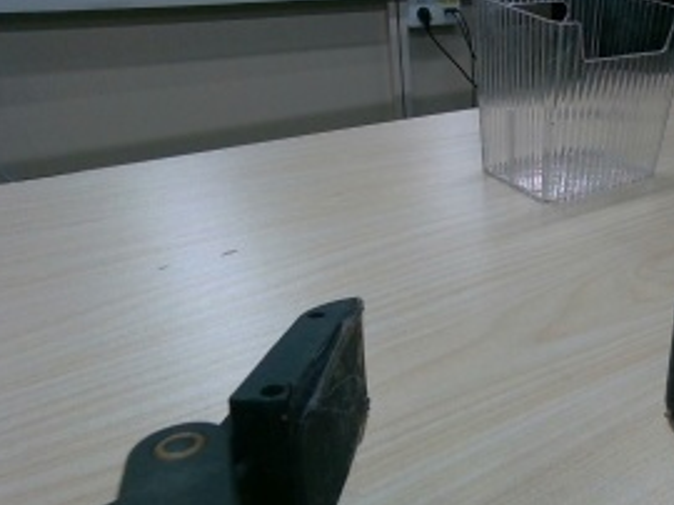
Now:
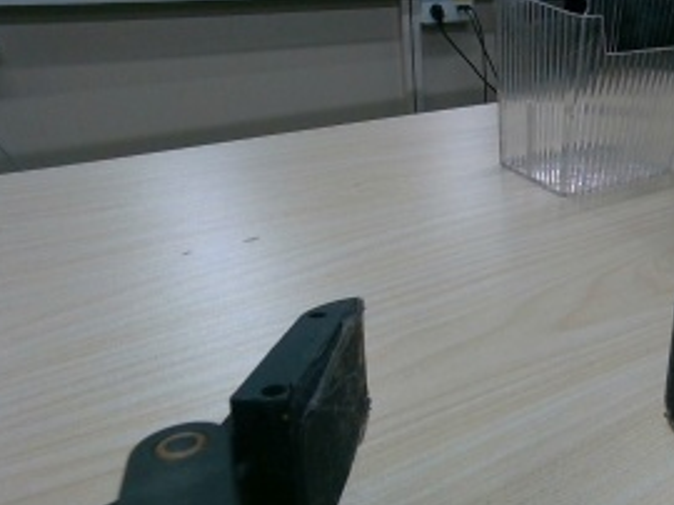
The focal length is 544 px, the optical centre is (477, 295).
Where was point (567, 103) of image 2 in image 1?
[547, 109]
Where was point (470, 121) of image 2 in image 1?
[455, 126]
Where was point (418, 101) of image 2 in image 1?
[406, 105]
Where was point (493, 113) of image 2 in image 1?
[476, 119]
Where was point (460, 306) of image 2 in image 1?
[440, 317]
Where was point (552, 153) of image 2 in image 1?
[534, 159]
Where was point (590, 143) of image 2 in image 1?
[572, 150]
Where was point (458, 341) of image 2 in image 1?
[437, 354]
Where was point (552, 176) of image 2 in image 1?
[535, 182]
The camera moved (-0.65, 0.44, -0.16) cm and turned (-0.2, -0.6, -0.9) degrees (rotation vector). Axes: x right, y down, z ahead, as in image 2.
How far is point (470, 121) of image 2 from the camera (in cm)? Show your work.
Match in image 1: (455, 126)
Lens distortion: small
Without the rotation = (455, 126) rotated by (0.2, 0.6, 0.9) degrees = (463, 124)
Parallax in x = 463 - 470 = -7 px, too small to triangulate
Depth ≈ 58.4 cm
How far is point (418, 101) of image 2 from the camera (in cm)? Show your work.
Match in image 1: (406, 105)
Lens distortion: small
Without the rotation = (406, 105) rotated by (0.2, 0.6, 0.9) degrees = (415, 102)
Parallax in x = 415 - 418 = -3 px, too small to triangulate
Depth ≈ 162.2 cm
